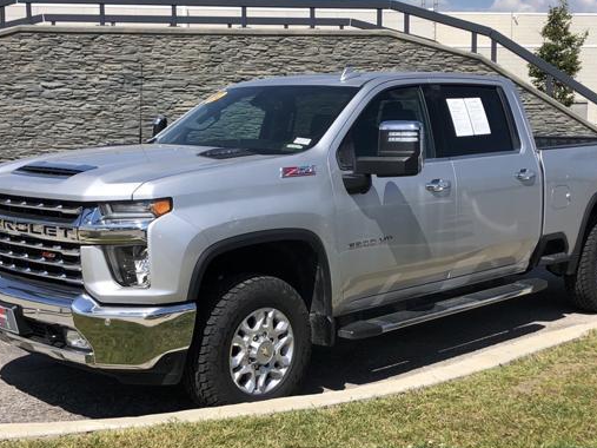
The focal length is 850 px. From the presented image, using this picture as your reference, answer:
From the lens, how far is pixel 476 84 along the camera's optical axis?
6.43 m

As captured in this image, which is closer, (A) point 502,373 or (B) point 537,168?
(A) point 502,373

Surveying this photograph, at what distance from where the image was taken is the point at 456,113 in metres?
6.16

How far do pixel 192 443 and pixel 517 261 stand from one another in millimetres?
3443

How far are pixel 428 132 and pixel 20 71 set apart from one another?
9.92 metres

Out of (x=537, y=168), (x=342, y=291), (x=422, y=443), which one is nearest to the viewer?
(x=422, y=443)

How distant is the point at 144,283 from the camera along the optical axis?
4354 millimetres

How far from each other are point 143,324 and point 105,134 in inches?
417

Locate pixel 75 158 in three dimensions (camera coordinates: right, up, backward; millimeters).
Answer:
(-1322, 388, -5050)

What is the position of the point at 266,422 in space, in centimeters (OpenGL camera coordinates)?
(-17, -103, -440)

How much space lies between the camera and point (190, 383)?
469cm

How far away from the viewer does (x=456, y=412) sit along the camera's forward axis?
467cm

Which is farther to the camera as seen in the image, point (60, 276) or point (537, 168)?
point (537, 168)

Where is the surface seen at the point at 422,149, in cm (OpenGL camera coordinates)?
(77, 46, -524)

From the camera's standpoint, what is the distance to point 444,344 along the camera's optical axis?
6667mm

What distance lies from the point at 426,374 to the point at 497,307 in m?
2.84

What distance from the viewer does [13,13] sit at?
33.6 meters

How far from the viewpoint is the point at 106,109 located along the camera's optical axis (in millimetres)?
14389

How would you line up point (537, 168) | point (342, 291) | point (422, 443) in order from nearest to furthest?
point (422, 443)
point (342, 291)
point (537, 168)

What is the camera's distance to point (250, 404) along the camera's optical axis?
15.3ft

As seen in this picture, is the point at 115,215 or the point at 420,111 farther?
the point at 420,111

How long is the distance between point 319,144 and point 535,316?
3.42 meters

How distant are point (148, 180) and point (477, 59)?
12456 millimetres
